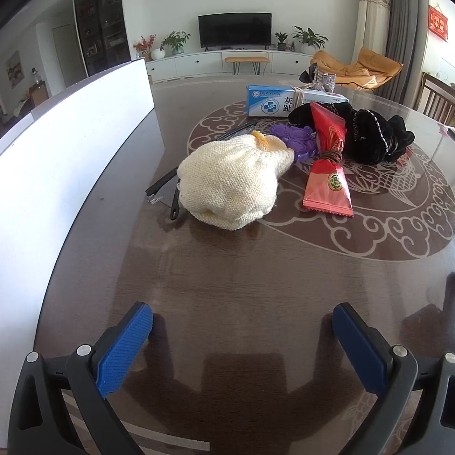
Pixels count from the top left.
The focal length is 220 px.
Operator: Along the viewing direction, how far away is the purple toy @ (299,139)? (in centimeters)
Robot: 18.1 cm
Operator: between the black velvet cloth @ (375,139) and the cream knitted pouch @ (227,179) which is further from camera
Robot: The black velvet cloth
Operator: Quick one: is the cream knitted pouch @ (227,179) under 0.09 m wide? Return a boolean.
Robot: True
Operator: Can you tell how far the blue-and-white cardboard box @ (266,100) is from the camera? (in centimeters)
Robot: 22.4 cm
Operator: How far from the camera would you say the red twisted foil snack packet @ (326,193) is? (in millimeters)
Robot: 146 mm
